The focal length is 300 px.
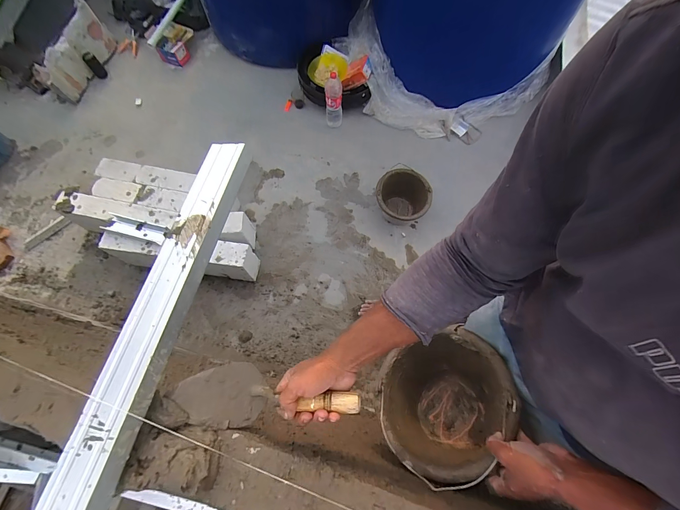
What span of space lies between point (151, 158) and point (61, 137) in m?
0.508

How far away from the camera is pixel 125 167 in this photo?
1.328 meters

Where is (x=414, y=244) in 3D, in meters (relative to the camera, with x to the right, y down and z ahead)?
(0.345, -0.049, 1.395)

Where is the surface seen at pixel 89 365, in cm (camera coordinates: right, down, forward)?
(-50.9, 22.5, 61.3)

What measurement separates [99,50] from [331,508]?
2467mm

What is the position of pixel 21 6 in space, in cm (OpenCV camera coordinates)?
(-155.1, -120.7, 146.8)

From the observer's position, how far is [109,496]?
386 millimetres

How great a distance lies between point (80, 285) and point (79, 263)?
0.368 ft

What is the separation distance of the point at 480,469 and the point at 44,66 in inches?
98.83

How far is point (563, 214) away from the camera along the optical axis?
0.229 m

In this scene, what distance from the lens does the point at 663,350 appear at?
194mm

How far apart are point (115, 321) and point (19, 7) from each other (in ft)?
5.305

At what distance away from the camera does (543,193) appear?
9.72 inches

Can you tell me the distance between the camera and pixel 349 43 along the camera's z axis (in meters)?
1.657

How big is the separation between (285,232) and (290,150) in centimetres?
48.5

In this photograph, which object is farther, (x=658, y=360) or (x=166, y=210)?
(x=166, y=210)

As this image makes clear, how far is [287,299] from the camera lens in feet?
4.348

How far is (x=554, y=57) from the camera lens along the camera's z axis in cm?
149.4

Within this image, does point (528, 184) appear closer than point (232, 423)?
Yes

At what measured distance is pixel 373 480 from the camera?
0.418 meters

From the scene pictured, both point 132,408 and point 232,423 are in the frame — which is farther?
point 232,423

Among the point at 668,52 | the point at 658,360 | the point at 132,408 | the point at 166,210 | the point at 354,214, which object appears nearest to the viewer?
the point at 668,52

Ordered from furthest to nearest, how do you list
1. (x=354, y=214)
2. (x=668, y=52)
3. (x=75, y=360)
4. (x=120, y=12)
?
(x=120, y=12) > (x=354, y=214) > (x=75, y=360) > (x=668, y=52)
